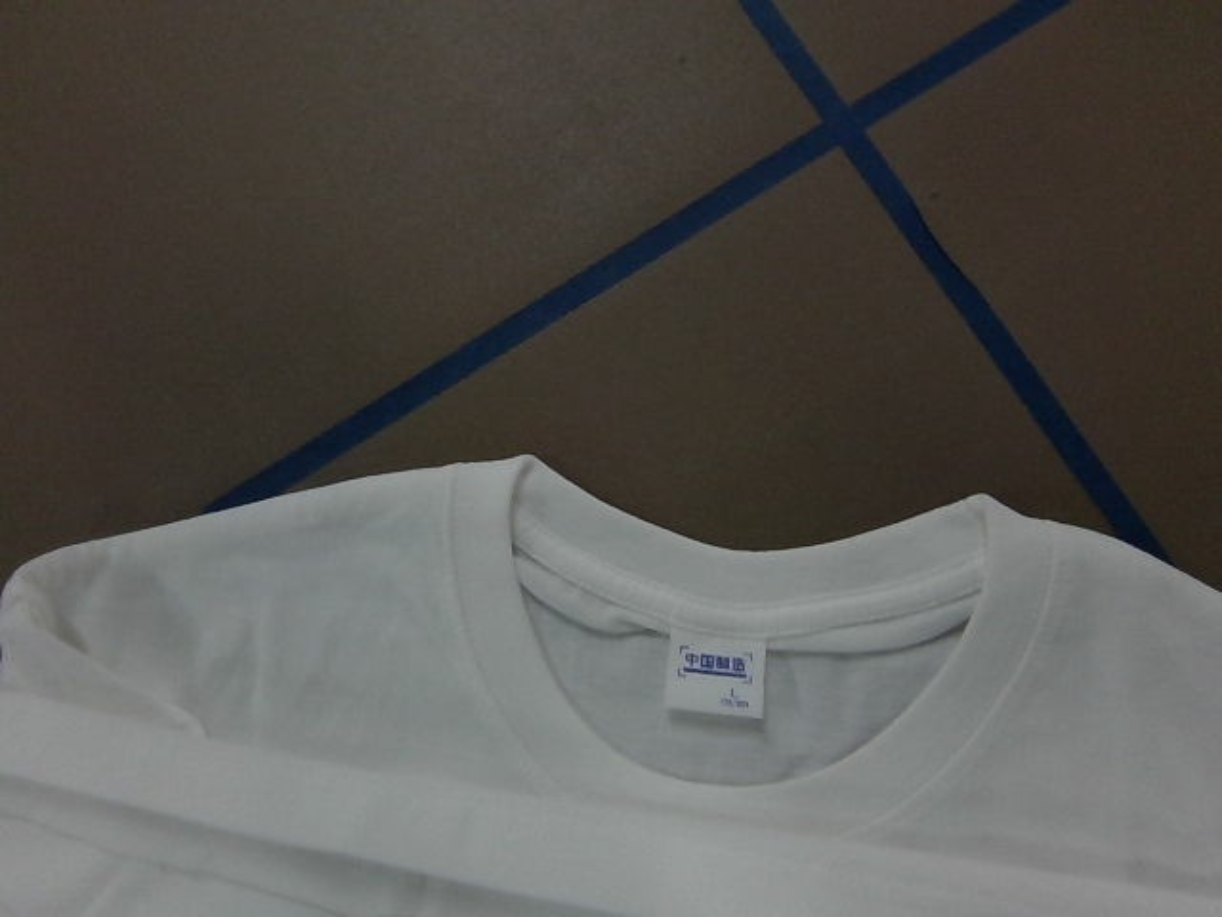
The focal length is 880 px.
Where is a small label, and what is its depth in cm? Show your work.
Pixel: (716, 679)
Edges: (667, 669), (762, 680)
Apparent span = sqrt((762 - 667)^2 + (680 - 669)^2) = 96 px
Real span: about 3.0 cm
Depth = focal length * real span / apparent span = 880 * 3.0 / 96 = 27.5 cm
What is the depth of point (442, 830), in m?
0.271
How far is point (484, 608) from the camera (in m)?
0.281
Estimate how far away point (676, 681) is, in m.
0.274
